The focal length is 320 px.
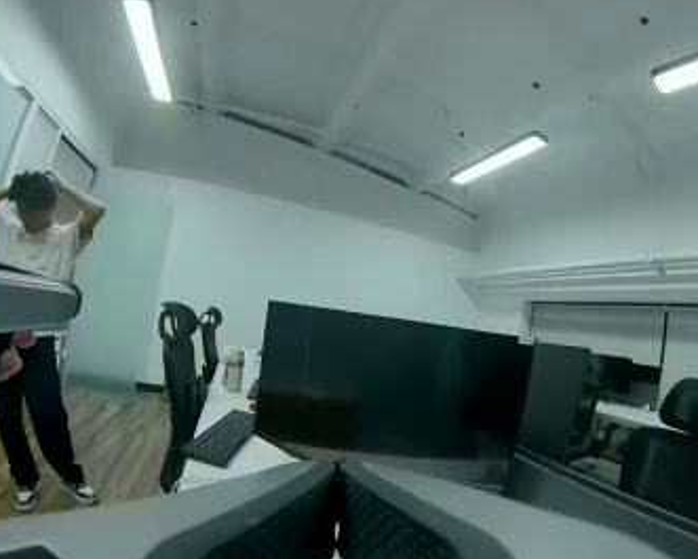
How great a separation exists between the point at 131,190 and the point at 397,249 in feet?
10.953

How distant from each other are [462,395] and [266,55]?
3456 millimetres

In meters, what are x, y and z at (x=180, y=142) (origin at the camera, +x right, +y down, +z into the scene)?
(-2.010, -1.677, 3.447)

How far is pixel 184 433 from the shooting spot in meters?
1.037

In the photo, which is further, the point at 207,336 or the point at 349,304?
the point at 349,304

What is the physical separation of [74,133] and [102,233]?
1.109 metres

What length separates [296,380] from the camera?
71.3 cm

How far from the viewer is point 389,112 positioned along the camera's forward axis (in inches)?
129.94

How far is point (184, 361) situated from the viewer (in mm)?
1185

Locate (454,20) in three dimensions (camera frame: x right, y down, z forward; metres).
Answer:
(0.784, -1.965, 1.999)

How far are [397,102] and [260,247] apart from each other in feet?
7.178

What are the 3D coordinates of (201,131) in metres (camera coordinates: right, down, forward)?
(-1.792, -1.834, 3.553)

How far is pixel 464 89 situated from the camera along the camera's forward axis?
268.4cm

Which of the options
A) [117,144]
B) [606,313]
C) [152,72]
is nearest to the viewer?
[152,72]

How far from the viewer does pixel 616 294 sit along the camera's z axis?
258.4 centimetres

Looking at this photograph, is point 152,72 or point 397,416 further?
point 152,72

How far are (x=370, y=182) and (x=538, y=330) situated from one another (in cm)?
294.7

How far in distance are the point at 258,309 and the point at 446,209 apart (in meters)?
3.045

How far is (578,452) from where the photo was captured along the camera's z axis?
2.087 m

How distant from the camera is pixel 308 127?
324.0 cm

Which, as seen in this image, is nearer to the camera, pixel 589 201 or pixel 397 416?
pixel 397 416

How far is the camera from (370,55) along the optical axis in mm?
2408

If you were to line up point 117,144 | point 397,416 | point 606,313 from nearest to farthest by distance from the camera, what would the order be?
point 397,416 → point 606,313 → point 117,144
